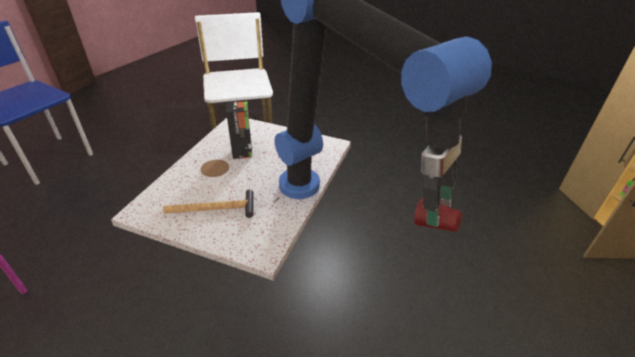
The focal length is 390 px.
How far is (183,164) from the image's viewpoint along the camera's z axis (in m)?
1.452

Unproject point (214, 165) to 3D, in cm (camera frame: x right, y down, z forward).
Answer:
(-38.2, -4.9, 144.6)

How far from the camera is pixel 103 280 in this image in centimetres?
194.5

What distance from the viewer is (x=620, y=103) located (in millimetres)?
2081

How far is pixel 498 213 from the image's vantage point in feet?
7.778

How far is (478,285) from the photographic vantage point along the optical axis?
6.425ft

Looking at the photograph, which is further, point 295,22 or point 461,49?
point 295,22

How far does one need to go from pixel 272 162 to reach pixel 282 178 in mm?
152

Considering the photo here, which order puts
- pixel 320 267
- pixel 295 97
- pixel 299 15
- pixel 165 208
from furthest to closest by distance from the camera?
pixel 320 267, pixel 165 208, pixel 295 97, pixel 299 15

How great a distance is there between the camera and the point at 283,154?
1241 mm

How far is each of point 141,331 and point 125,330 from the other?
0.073 metres

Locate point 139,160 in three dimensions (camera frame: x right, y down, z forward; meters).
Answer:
(-1.244, -0.126, 2.726)

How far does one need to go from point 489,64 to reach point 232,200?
2.931ft

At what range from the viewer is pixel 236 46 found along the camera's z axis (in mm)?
2704

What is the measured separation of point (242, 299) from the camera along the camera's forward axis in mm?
1871

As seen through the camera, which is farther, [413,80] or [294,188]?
[294,188]

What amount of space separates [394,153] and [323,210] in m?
0.808
